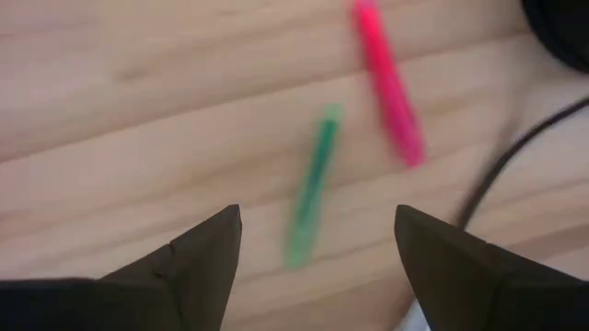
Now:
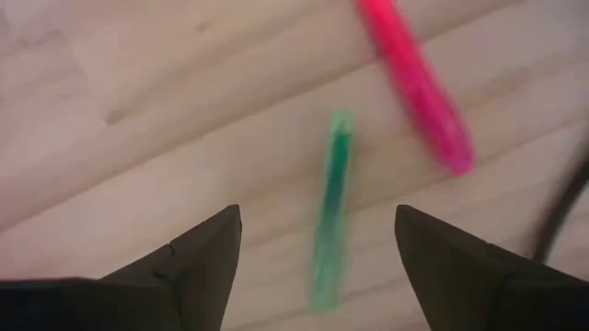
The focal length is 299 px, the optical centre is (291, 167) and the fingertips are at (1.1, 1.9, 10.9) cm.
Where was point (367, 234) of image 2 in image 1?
[339, 207]
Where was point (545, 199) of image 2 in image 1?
[464, 193]
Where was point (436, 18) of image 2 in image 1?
[411, 46]
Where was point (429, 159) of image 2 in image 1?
[389, 153]
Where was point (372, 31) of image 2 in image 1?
[363, 47]
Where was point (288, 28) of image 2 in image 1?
[297, 30]
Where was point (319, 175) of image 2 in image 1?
[302, 155]
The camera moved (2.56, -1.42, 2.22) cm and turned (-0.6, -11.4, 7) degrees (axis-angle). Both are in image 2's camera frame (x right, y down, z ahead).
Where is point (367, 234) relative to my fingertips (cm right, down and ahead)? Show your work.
In image 1: (339, 207)
Lens distortion: small
Without the rotation = (339, 207) rotated by (0.6, 11.4, -7) degrees = (407, 196)
Disparity in x = 407 − 367 = 40 px
Pixels from centre = 407 − 291 = 116 px
Depth = (focal length × move right − pixels from centre × move ahead) / disparity = (299 × 2.56 − 116 × 2.22) / 40 = (765.44 − 257.52) / 40 = 507.92 / 40 = 12.7 cm
Right of the camera = (x − centre x) × depth / focal length = (367 − 291) × 12.7 / 299 = 3.2 cm
Down from the camera = (y − centre y) × depth / focal length = (234 − 167) × 12.7 / 299 = 2.8 cm
From the fingertips = (right, down, depth) − fingertips = (3.2, 2.8, 12.7) − (1.1, 1.9, 10.9) = (2.1, 0.9, 1.8) cm
If I closed now, would that point be between the fingertips? maybe
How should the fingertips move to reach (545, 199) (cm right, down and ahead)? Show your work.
In image 1: (464, 193)
Lens distortion: small
Without the rotation = (464, 193) rotated by (0.6, 11.4, -7) degrees = (557, 165)
Disparity in y = 165 − 199 = -34 px
Pixels from centre = 165 − 167 = -2 px
Depth = (focal length × move down − pixels from centre × move ahead) / disparity = (299 × (-1.42) − (-2) × 2.22) / (-34) = (-424.58 − (-4.44)) / (-34) = -420.14 / (-34) = 12.4 cm
Right of the camera ≈ 10.7 cm
Down from the camera ≈ 1.3 cm
From the fingertips = (right, down, depth) − fingertips = (10.7, 1.3, 12.4) − (1.1, 1.9, 10.9) = (9.6, -0.6, 1.5) cm
If I closed now, would that point be between the fingertips? no
